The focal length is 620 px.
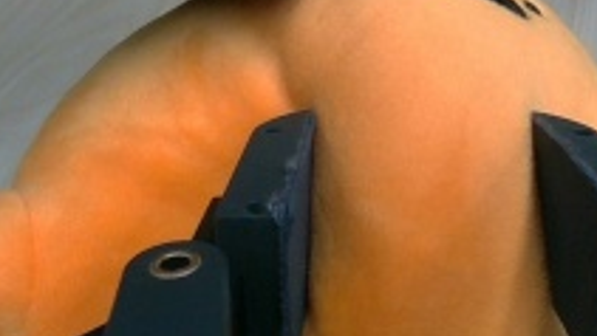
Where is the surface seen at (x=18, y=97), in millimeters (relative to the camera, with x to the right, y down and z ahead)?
(-104, -27, 241)

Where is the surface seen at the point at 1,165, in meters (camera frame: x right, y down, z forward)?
(-0.101, -0.001, 0.222)

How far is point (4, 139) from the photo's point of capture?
0.752 feet

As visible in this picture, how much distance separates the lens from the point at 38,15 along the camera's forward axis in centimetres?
26.9

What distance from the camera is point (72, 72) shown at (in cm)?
24.7

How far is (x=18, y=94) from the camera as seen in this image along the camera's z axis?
24.2cm

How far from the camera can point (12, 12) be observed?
0.271 meters

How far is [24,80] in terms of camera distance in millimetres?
246

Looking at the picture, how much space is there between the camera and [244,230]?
0.229 ft

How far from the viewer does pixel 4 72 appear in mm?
250

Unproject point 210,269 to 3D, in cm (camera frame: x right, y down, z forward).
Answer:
(-0.9, 1.1, 6.7)

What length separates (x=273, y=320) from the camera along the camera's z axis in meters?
0.074
